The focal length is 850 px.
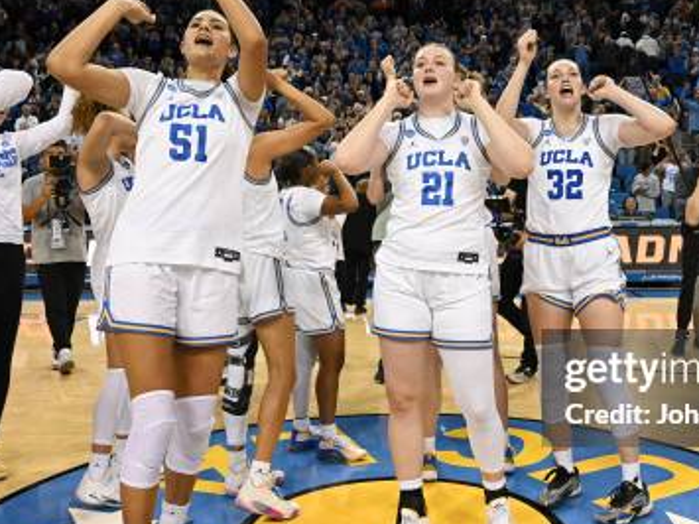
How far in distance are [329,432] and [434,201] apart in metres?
2.01

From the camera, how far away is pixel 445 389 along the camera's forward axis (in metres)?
6.79

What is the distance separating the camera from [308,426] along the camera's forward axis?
5.41 m

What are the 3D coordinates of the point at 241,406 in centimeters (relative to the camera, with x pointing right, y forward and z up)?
(-56, 457, -76)

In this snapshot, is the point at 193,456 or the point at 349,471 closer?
the point at 193,456

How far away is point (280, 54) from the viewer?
2014cm

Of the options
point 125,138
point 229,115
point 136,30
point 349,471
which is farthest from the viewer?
point 136,30

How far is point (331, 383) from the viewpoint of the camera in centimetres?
515

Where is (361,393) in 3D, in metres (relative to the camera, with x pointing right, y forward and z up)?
(0.10, 6.72, -1.03)

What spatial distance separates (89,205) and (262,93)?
59.1 inches

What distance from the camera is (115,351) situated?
4.02 m

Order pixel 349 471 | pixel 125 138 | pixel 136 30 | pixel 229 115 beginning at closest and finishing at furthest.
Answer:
pixel 229 115 < pixel 125 138 < pixel 349 471 < pixel 136 30

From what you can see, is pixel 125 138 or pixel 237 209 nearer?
pixel 237 209

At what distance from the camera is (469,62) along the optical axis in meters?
18.9

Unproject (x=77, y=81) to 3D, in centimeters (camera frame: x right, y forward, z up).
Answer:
(-99, 322, 66)

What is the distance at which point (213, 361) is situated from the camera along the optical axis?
3.47 meters

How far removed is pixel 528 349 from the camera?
22.9 ft

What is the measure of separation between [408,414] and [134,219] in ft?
4.81

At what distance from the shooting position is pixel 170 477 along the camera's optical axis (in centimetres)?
378

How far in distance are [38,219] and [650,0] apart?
17949 mm

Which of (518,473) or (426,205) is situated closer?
(426,205)

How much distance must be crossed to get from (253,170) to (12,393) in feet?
12.8

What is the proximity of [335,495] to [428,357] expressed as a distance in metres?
1.17
